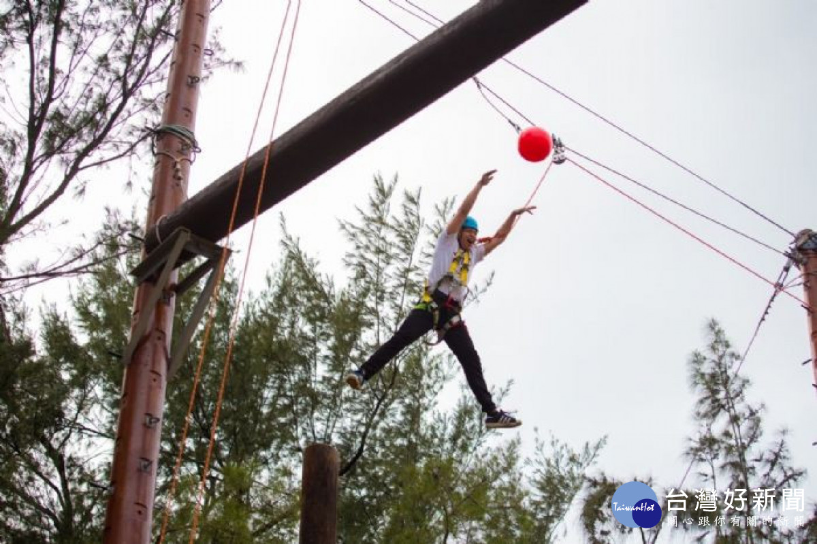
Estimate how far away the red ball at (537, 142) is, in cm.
577.3
